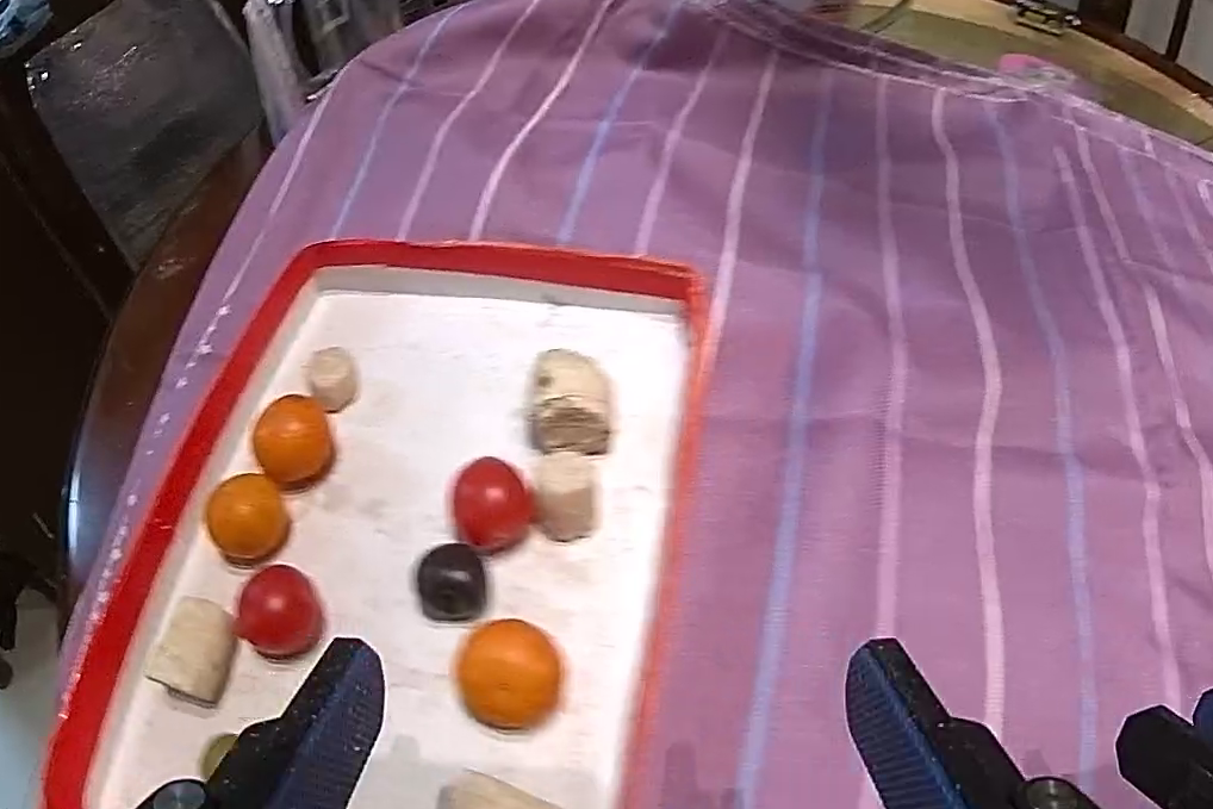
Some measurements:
0.073 m wide hole, the orange fruit at (510, 663) pass or not
Answer yes or no.
Answer: Yes.
Could you figure out which of the orange fruit at (510, 663) and the red-rimmed white tray at (443, 330) is farther away?
Answer: The red-rimmed white tray.
Roughly how far is the orange fruit at (510, 663) from the red-rimmed white tray at (443, 330) in the actual scene?
Answer: Around 0.178 m.
